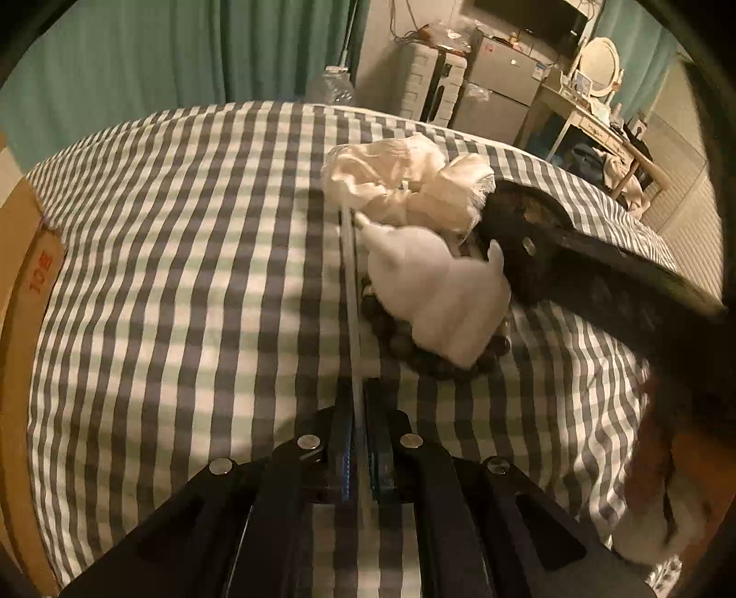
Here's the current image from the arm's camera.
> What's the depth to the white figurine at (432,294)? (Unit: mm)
Approximately 99 mm.
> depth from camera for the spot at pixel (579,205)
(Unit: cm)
Around 19.0 cm.
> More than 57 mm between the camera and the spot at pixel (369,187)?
Yep
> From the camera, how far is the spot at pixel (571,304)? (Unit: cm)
Looks like 9.2 cm.
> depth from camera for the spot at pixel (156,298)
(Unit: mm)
The camera is 112 mm from the spot at pixel (156,298).
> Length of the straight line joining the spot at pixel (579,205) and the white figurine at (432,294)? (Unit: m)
roughly 0.222 m
